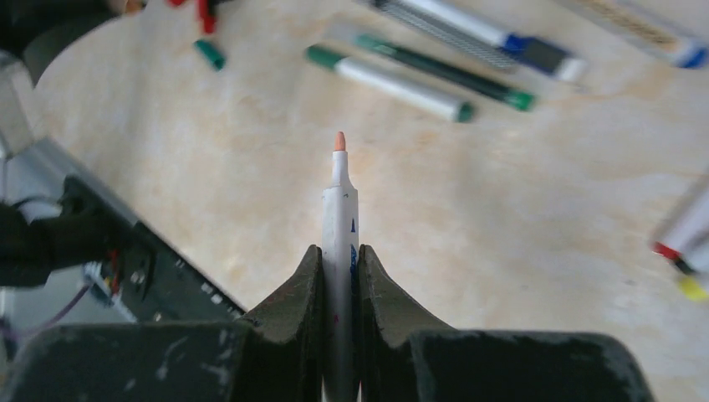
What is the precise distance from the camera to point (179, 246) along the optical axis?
375 mm

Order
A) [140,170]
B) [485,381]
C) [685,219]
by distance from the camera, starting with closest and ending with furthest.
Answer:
[485,381] → [685,219] → [140,170]

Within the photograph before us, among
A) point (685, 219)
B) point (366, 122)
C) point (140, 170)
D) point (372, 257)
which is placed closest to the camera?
point (372, 257)

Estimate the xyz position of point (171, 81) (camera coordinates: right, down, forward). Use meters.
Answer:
(-0.176, -0.117, 0.345)

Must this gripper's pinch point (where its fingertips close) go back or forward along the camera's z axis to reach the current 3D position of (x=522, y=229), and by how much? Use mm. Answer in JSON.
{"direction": "forward", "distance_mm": 56}

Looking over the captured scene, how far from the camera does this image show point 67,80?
1.478ft

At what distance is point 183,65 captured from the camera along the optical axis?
0.33 metres

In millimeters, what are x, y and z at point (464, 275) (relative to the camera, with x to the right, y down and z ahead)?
(69, 45, 225)

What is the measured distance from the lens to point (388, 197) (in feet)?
0.80

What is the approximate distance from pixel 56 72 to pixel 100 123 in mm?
122

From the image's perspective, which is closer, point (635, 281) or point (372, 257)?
point (372, 257)

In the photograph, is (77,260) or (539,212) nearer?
(539,212)

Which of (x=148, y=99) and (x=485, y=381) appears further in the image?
(x=148, y=99)

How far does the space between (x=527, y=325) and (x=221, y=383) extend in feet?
0.72

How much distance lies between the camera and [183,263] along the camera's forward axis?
0.38 meters

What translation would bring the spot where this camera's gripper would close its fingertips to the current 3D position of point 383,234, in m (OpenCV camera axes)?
(0.024, 0.001, 0.101)

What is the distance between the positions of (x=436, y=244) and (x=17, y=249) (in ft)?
1.27

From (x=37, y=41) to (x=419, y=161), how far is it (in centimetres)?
22.8

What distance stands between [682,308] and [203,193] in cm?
35.2

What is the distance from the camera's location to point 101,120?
0.42 meters

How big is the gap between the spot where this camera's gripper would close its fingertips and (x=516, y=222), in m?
0.11

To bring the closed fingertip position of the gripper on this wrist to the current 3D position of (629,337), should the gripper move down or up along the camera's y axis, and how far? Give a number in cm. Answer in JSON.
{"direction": "down", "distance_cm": 4.9}

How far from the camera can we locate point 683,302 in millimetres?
172

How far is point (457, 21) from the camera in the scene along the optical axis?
0.20 m

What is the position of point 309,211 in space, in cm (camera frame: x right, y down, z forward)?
(-3.5, 0.6, 28.1)

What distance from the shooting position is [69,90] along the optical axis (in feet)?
1.48

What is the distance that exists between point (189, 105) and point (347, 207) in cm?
27.8
